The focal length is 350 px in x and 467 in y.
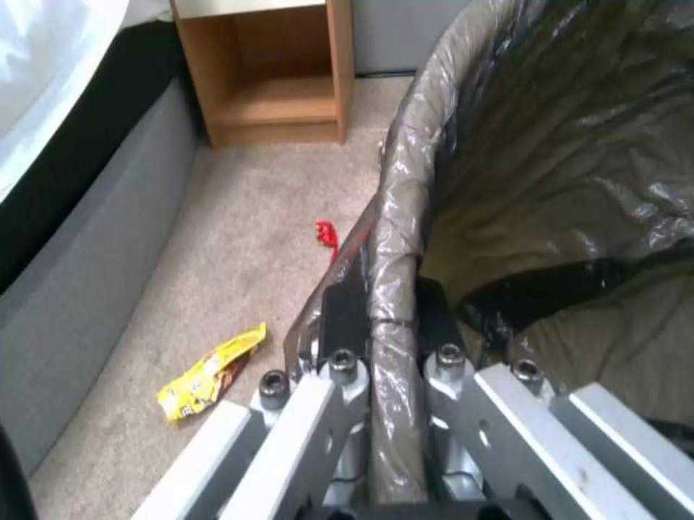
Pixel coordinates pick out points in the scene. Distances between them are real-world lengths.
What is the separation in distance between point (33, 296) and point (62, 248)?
70mm

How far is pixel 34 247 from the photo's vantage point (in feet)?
1.819

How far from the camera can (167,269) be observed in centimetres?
79.5

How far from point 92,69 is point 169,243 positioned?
0.331 m

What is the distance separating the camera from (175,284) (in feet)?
2.522

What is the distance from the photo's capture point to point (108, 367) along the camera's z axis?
2.184 feet

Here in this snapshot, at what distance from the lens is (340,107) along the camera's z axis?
982 millimetres

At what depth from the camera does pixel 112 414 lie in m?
0.613

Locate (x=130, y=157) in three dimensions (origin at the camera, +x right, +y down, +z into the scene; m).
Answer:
(-0.435, -0.163, 0.717)

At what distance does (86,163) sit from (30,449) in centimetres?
36.7

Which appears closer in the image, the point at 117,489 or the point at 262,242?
the point at 117,489

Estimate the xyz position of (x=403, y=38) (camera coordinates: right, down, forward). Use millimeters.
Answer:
(198, -560, 1165)

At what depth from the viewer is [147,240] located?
2.489 ft

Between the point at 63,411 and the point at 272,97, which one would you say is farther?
the point at 272,97

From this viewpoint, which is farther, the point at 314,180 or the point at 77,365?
the point at 314,180

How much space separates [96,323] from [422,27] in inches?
42.57

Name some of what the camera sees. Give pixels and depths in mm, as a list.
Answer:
- small red scrap (326, 235): 801 mm
- yellow snack wrapper (210, 372): 628 mm

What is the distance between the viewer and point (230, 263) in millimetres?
788
